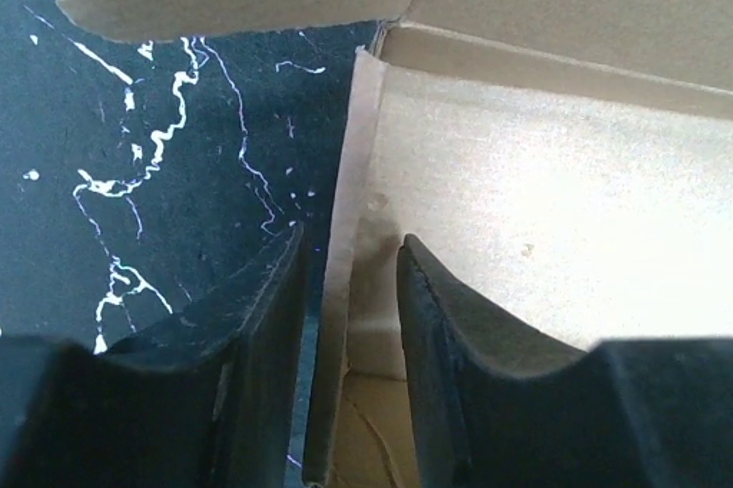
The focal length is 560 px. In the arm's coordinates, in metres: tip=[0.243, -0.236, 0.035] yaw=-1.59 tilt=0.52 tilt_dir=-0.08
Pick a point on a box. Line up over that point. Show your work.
Box: at (587, 96)
Spot straight below the gripper: (349, 247)
Gap right in the picture: about 0.063 m
Gap up in the picture: about 0.037 m
Picture right, in the arm's axes = (cos(yaw), sin(yaw)) = (cos(-1.59), sin(-1.59)) = (-0.019, -1.000)
Picture up, in the arm's axes = (-sin(yaw), cos(yaw)) = (1.000, -0.019)
Move = gap right * picture right + gap up * picture up = 0.063 * (-0.019, -1.000) + 0.037 * (1.000, -0.019) = (0.036, -0.064) m
New position = tip + move = (0.243, -0.236) + (0.036, -0.064) = (0.279, -0.300) m
Length of the move = sqrt(0.036^2 + (-0.064)^2) = 0.073 m
Lined up to begin with (within 0.02 m)? 0.073 >= 0.02, so no
